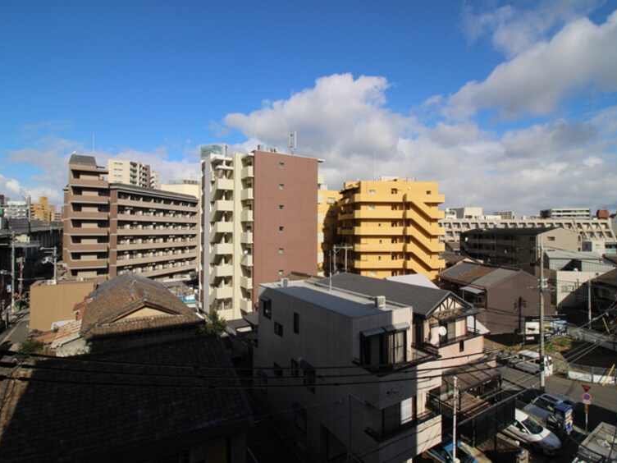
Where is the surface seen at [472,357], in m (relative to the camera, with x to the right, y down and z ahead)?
(9.60, 7.40, 19.03)

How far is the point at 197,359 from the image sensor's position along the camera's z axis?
470 inches

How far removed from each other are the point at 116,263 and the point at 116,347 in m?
34.5

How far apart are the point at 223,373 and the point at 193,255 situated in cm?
5603

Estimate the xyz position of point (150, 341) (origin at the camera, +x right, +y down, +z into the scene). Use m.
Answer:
(-8.43, 5.83, 17.12)

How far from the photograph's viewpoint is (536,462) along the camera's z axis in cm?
1558

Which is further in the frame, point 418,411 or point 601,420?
point 601,420

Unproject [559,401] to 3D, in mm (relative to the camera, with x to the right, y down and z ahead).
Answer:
(14256, 9694, 18496)

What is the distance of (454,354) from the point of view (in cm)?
1852

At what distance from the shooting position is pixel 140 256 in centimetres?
5028

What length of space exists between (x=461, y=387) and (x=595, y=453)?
579 cm

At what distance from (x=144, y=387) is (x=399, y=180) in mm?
40163

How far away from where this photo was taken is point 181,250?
61.9m

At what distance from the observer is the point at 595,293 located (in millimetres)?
38256

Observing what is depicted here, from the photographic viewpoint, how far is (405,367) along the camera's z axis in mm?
12446

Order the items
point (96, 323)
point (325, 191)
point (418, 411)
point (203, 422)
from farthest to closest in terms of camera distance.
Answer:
point (325, 191)
point (96, 323)
point (418, 411)
point (203, 422)

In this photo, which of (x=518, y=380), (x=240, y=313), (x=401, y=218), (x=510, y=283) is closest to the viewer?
(x=518, y=380)

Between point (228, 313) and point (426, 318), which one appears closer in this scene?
point (426, 318)

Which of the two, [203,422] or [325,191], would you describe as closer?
[203,422]

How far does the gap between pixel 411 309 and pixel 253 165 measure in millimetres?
24553

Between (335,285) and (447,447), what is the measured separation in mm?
10205

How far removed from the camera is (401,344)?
13283 millimetres

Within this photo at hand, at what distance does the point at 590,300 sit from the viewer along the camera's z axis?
34882 millimetres
